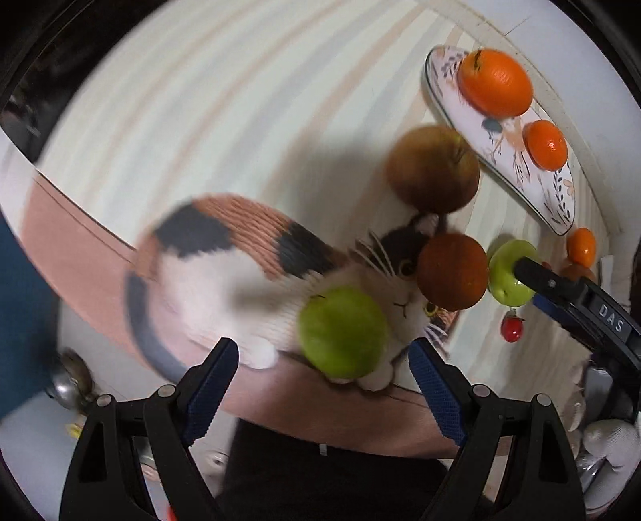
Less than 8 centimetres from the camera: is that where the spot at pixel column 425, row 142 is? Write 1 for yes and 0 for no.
0
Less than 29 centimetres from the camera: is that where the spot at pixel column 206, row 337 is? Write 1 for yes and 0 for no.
1
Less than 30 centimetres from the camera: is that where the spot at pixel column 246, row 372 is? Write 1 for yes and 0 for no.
1
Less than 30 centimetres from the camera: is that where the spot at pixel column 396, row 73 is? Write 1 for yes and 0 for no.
1
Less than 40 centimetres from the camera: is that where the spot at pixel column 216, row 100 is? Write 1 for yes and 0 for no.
1
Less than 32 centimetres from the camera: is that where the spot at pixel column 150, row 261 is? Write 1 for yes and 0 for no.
1
